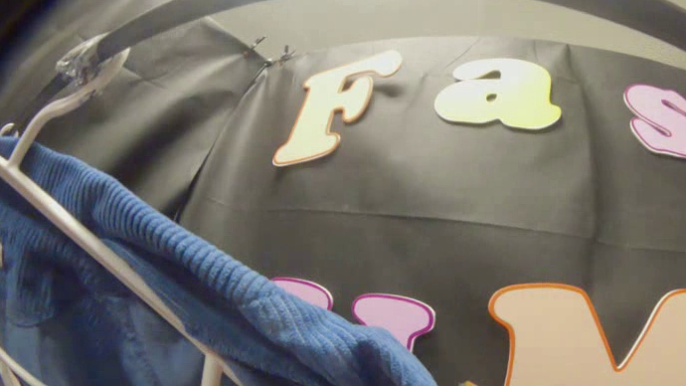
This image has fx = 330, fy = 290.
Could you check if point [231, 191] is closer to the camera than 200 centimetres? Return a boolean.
True
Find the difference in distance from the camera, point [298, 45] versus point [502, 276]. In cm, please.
78.9 centimetres.
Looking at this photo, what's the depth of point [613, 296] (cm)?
26.9 centimetres.
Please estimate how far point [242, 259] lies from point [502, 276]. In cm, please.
44.9 centimetres.
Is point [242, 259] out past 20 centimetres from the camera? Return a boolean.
True
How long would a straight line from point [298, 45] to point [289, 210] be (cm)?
90.4 centimetres.
